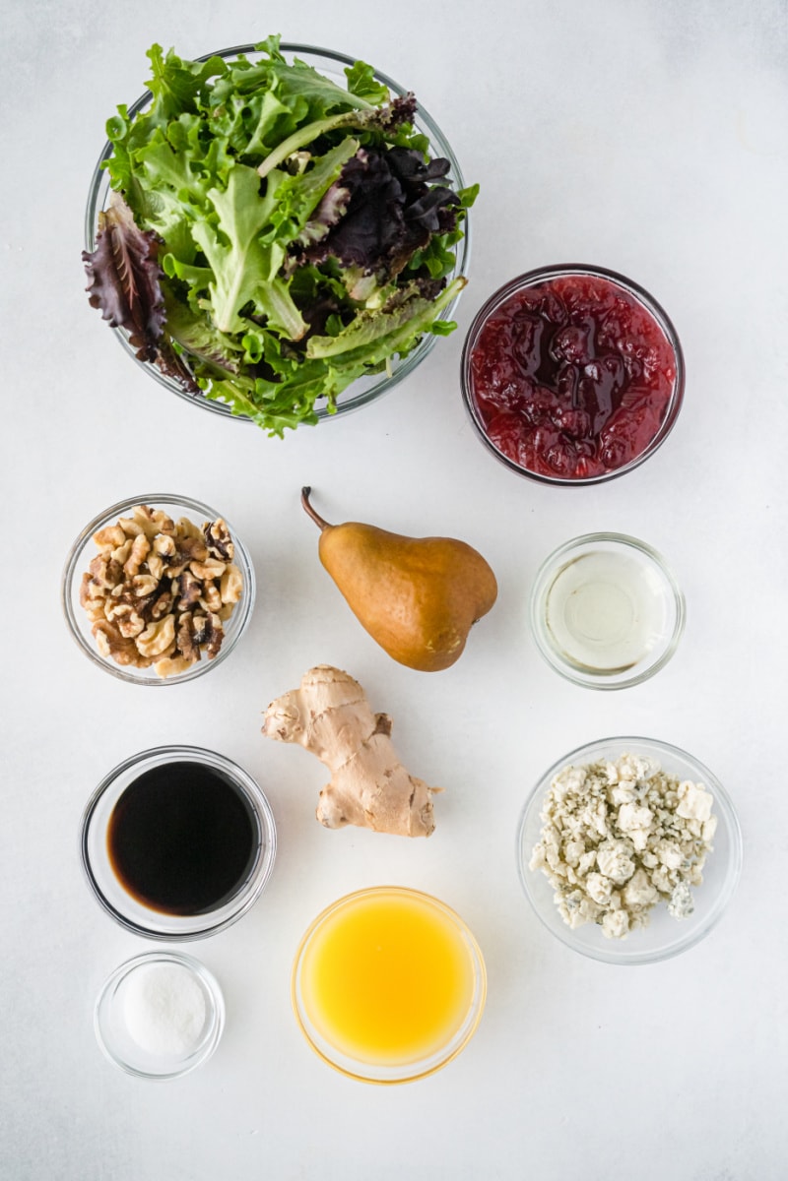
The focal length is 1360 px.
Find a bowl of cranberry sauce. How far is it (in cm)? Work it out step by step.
Position in the image: (573, 373)
Edge pixels: (467, 338), (677, 411)
Span in the image = √((677 − 467)² + (411 − 338)²) = 222 px
Actual span ≈ 11.8 cm
Depth = focal length × actual span ÷ span in the image = 1360 × 11.8 ÷ 222 = 72.3 cm
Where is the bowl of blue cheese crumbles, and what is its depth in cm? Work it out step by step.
Position in the image: (628, 850)
Edge pixels: (586, 746), (671, 955)
Span in the image = √((671 − 586)² + (955 − 746)²) = 226 px
Actual span ≈ 12.3 cm
Depth = focal length × actual span ÷ span in the image = 1360 × 12.3 ÷ 226 = 74.0 cm
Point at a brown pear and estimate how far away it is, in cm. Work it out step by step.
Position in the image: (408, 587)
Edge pixels: (301, 502), (469, 630)
Span in the image = √((469 − 301)² + (630 − 502)²) = 211 px
Actual span ≈ 11.3 cm
Depth = focal length × actual span ÷ span in the image = 1360 × 11.3 ÷ 211 = 72.8 cm
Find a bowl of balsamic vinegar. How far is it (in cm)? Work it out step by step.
Position in the image: (177, 843)
Edge pixels: (101, 904), (253, 779)
Span in the image = √((253 − 101)² + (904 − 779)²) = 197 px
Actual span ≈ 11.0 cm
Depth = focal length × actual span ÷ span in the image = 1360 × 11.0 ÷ 197 = 75.9 cm
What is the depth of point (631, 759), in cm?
74.6
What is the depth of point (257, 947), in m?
0.777
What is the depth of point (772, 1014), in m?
0.786
